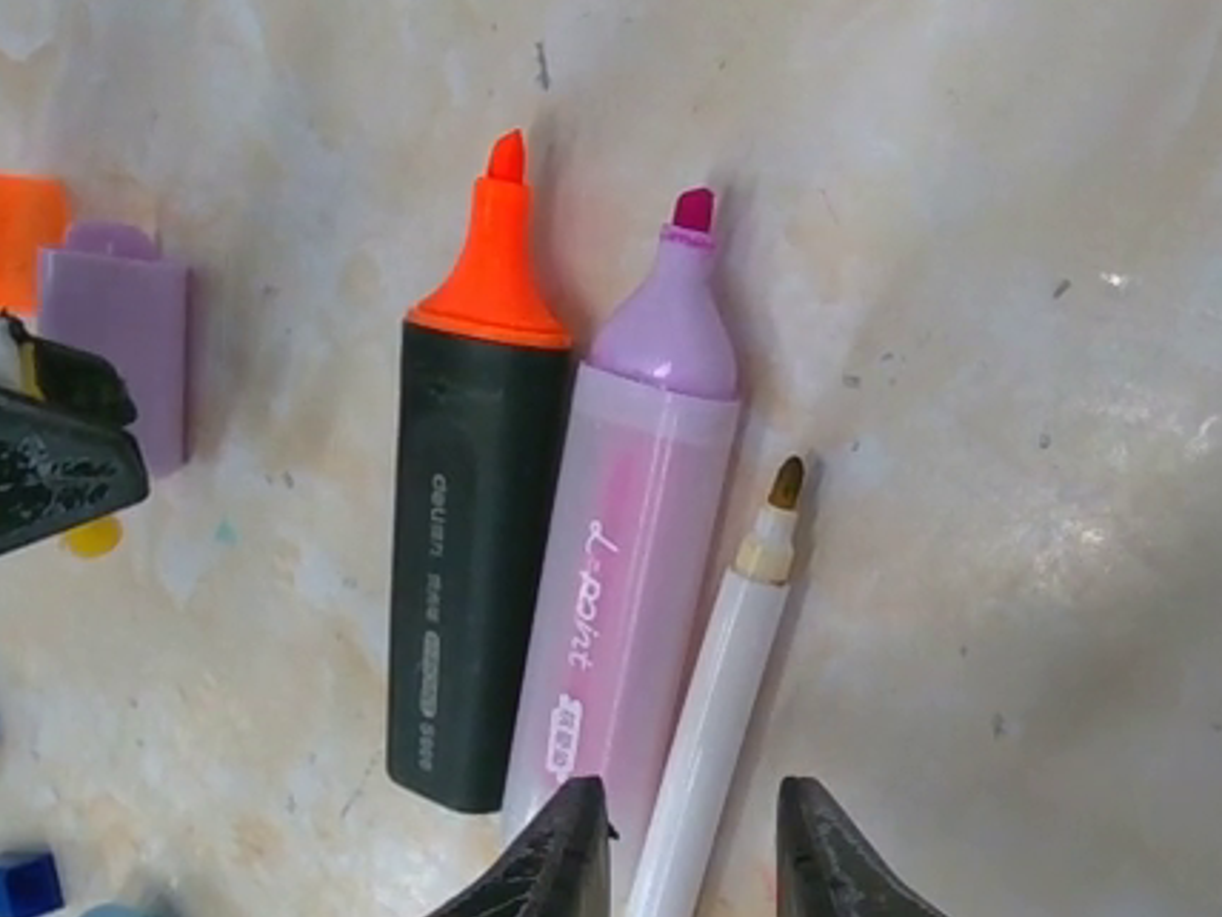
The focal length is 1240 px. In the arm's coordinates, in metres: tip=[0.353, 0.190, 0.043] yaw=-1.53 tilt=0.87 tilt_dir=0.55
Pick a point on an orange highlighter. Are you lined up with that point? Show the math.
Orange highlighter: at (481, 332)
Going straight down, the gripper lands at: (799, 751)
Offset right in the image ≈ -0.041 m
Offset up in the image ≈ 0.058 m
Image right, in the arm's axes = (cos(yaw), sin(yaw)) = (cos(-1.53), sin(-1.53)) = (0.041, -0.999)
Image up, in the arm's axes = (-sin(yaw), cos(yaw)) = (0.999, 0.041)
Move = offset right × image right + offset up × image up = -0.041 × (0.041, -0.999) + 0.058 × (0.999, 0.041) = (0.056, 0.043) m
Target = tip + move = (0.353, 0.190) + (0.056, 0.043) = (0.409, 0.233) m
Distance to move = √(0.056² + 0.043²) = 0.071 m
Lined up (within 0.02 m)? 0.071 ≥ 0.02, so no
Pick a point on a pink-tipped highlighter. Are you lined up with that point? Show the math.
Pink-tipped highlighter: at (649, 449)
Going straight down, the gripper lands at: (799, 751)
Offset right in the image ≈ -0.015 m
Offset up in the image ≈ 0.042 m
Image right, in the arm's axes = (cos(yaw), sin(yaw)) = (cos(-1.53), sin(-1.53)) = (0.041, -0.999)
Image up, in the arm's axes = (-sin(yaw), cos(yaw)) = (0.999, 0.041)
Move = offset right × image right + offset up × image up = -0.015 × (0.041, -0.999) + 0.042 × (0.999, 0.041) = (0.041, 0.017) m
Target = tip + move = (0.353, 0.190) + (0.041, 0.017) = (0.394, 0.207) m
Distance to move = √(0.041² + 0.017²) = 0.044 m
Lined up (within 0.02 m)? 0.044 ≥ 0.02, so no
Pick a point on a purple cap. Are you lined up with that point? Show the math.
Purple cap: at (109, 278)
Going straight down, the gripper lands at: (799, 751)
Offset right in the image ≈ -0.123 m
Offset up in the image ≈ 0.070 m
Image right, in the arm's axes = (cos(yaw), sin(yaw)) = (cos(-1.53), sin(-1.53)) = (0.041, -0.999)
Image up, in the arm's axes = (-sin(yaw), cos(yaw)) = (0.999, 0.041)
Move = offset right × image right + offset up × image up = -0.123 × (0.041, -0.999) + 0.070 × (0.999, 0.041) = (0.065, 0.126) m
Target = tip + move = (0.353, 0.190) + (0.065, 0.126) = (0.418, 0.316) m
Distance to move = √(0.065² + 0.126²) = 0.142 m
Lined up (within 0.02 m)? 0.142 ≥ 0.02, so no
